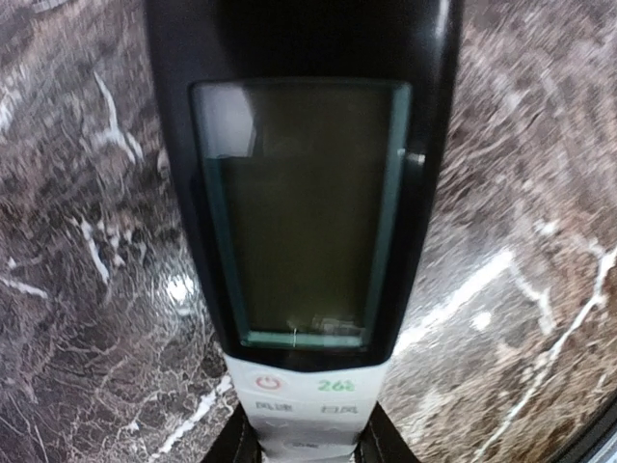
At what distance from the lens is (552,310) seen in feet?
0.53

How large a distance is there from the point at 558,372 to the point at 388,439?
0.623 feet

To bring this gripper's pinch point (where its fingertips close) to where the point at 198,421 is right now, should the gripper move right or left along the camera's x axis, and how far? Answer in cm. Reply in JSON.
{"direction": "left", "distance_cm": 6.3}

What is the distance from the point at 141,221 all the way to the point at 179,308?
2.03 inches

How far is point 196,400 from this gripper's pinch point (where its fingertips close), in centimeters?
10.7

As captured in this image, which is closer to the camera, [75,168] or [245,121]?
[245,121]

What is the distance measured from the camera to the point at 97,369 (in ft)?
0.55

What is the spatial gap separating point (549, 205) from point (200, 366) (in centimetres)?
22.6

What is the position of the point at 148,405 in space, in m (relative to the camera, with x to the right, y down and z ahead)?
(-0.092, 0.105, 0.169)

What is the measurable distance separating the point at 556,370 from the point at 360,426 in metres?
0.19

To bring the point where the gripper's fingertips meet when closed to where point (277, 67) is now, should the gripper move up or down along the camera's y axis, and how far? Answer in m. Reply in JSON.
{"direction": "up", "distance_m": 0.072}

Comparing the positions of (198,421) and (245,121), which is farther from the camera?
(198,421)

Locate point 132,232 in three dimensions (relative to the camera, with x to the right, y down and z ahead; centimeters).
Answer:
(-9.2, 0.0, 16.6)

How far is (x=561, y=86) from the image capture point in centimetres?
15.9

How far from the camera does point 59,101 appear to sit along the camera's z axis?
0.544ft

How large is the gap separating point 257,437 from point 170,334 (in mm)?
110

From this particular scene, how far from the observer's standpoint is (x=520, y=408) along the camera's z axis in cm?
16.4

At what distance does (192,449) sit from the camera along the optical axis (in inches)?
6.65

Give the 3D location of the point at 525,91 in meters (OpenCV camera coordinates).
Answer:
(0.141, -0.088, 0.160)

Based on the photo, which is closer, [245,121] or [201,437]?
[245,121]

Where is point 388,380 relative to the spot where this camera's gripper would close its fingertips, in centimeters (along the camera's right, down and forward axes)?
(4.6, 2.7, 7.3)

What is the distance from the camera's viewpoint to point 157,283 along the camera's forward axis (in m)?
0.17

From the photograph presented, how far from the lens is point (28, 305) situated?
169 mm

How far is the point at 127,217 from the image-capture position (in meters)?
0.17

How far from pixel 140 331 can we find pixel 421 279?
0.16 m
